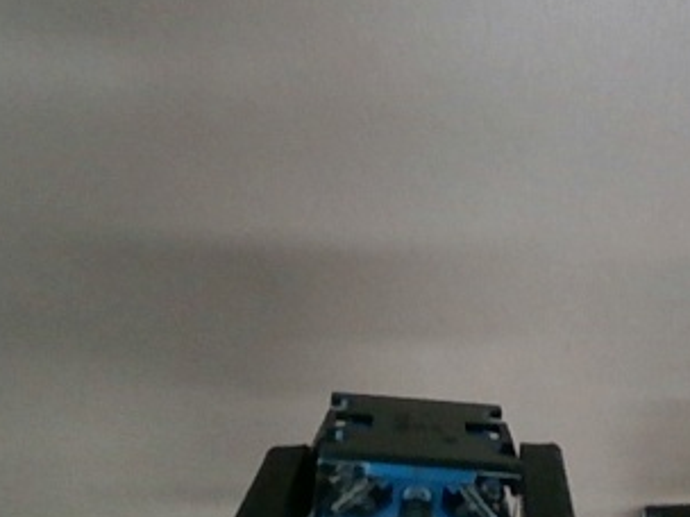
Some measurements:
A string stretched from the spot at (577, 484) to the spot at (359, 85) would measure fifteen centimetres.
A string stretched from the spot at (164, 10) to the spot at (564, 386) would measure sixteen centimetres.
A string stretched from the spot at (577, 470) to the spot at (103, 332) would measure fifteen centimetres.
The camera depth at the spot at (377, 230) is twenty-five centimetres.
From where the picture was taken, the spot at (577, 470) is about twenty-eight centimetres away.
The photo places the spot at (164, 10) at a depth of twenty-three centimetres.
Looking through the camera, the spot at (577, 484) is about twenty-eight centimetres away.
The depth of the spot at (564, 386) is twenty-seven centimetres.
